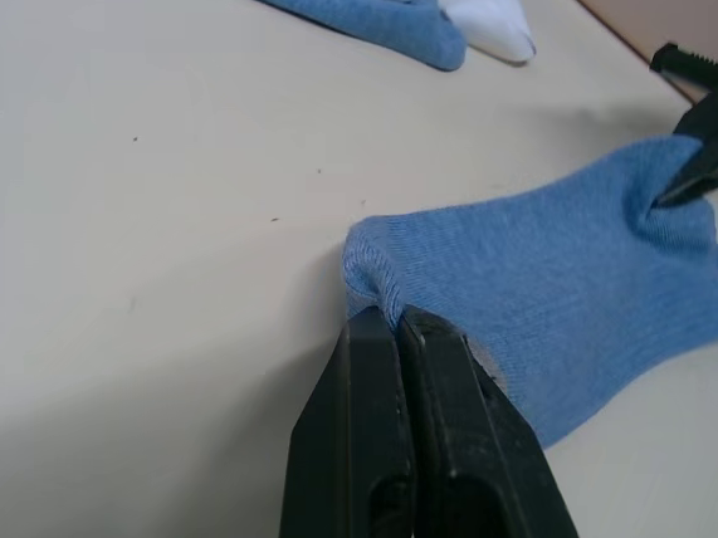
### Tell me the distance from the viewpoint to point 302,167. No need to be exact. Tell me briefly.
Along the camera's viewing axis, point 302,167 is 6 in out.

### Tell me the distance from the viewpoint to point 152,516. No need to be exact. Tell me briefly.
Along the camera's viewing axis, point 152,516 is 3 in out.

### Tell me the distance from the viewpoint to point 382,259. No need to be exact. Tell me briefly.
Along the camera's viewing axis, point 382,259 is 4 in out.

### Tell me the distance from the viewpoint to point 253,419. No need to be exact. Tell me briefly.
Along the camera's viewing axis, point 253,419 is 4 in out.

